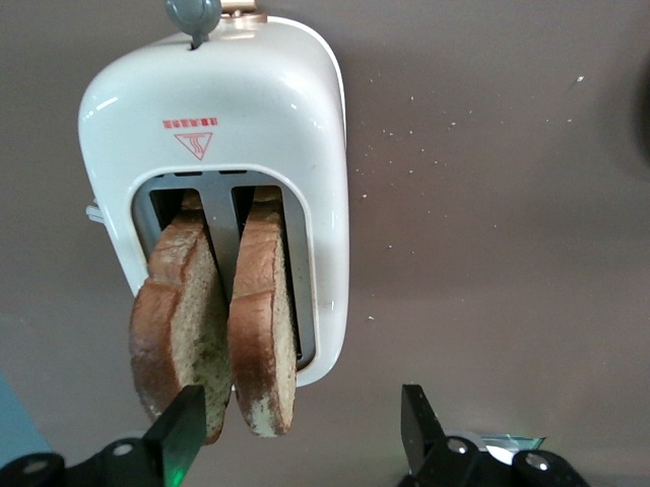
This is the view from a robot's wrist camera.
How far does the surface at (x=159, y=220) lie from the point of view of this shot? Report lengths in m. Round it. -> 0.21 m
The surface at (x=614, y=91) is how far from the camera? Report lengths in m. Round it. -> 0.32 m
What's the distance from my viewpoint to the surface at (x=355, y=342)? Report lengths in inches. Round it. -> 19 in
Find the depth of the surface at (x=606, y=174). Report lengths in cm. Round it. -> 36 cm
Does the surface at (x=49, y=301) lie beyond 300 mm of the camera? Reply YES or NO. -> YES
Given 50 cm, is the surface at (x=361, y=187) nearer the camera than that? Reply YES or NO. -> YES
